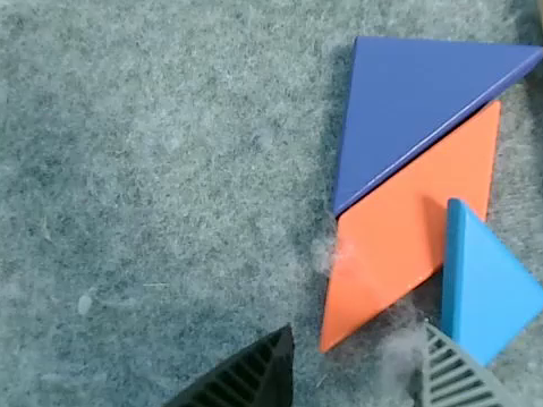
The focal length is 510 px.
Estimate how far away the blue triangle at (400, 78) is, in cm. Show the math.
Actual span ≈ 3.2 cm
Edges: (369, 37), (443, 135)
Span in the image = √((443 − 369)² + (135 − 37)²) = 123 px
Depth = focal length × actual span ÷ span in the image = 510 × 3.2 ÷ 123 = 13.3 cm
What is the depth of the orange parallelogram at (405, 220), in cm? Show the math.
Actual span ≈ 2.4 cm
Edges: (380, 186), (439, 265)
Span in the image = √((439 − 380)² + (265 − 186)²) = 99 px
Depth = focal length × actual span ÷ span in the image = 510 × 2.4 ÷ 99 = 12.4 cm
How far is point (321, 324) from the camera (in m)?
0.136
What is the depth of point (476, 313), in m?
0.115
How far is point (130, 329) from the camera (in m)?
0.146
